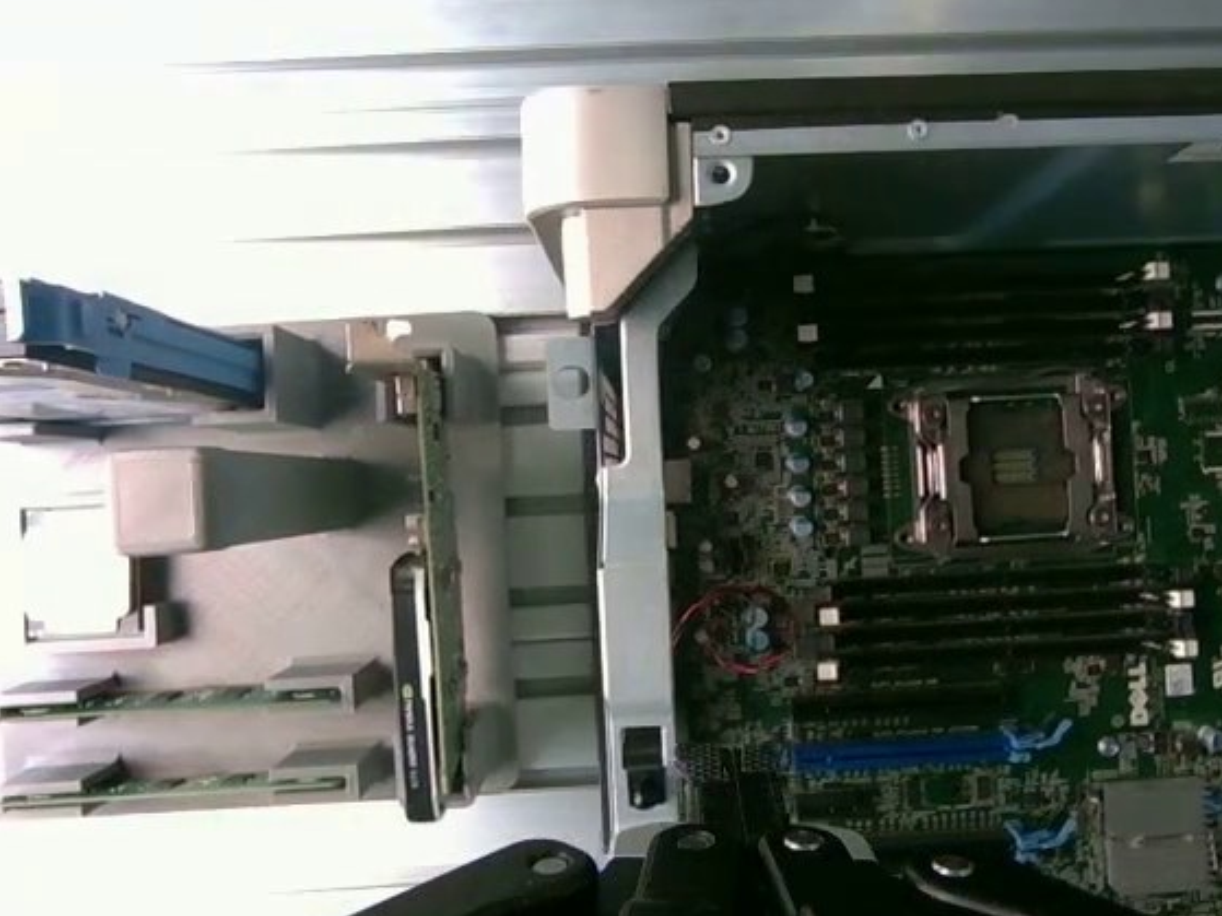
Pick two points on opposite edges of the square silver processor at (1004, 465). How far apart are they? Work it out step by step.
True size ≈ 8.4 cm
Endpoints: (914, 471), (1111, 458)
Apparent size = √((1111 - 914)² + (471 - 458)²) = 197 px
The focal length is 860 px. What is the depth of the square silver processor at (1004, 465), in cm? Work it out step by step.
Depth = focal length · true size / apparent size = 860 · 8.4 / 197 = 36.7 cm
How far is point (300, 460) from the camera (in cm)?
30.9
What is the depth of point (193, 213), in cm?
37.9
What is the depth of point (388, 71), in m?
0.385
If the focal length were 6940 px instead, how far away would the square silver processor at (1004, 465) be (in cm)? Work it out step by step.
Depth = focal length · true size / apparent size = 6940 · 8.4 / 197 = 295.9 cm
